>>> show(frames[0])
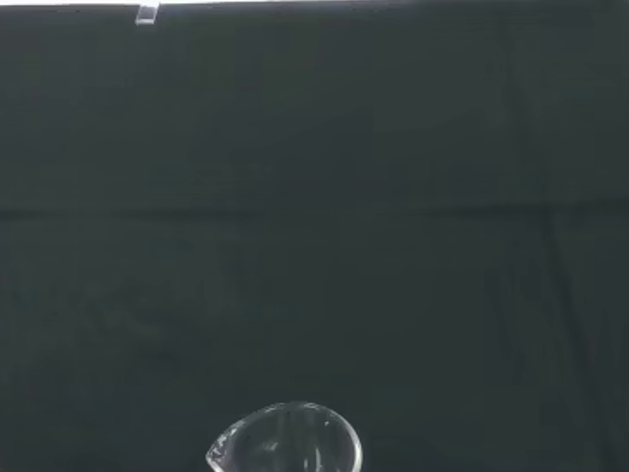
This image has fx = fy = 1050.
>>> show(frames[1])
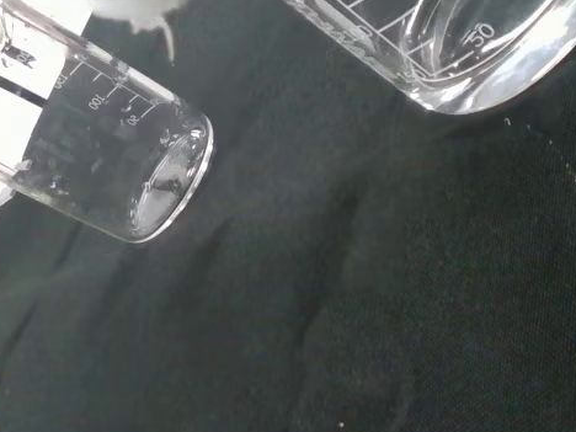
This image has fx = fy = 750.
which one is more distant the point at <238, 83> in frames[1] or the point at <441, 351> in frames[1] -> the point at <238, 83> in frames[1]
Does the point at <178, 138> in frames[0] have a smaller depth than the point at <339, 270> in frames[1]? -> no
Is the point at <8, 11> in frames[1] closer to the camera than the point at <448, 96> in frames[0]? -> yes
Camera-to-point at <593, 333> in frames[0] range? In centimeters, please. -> 68.9cm
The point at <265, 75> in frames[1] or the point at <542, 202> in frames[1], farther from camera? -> the point at <265, 75> in frames[1]
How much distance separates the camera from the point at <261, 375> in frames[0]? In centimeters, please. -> 67.2cm
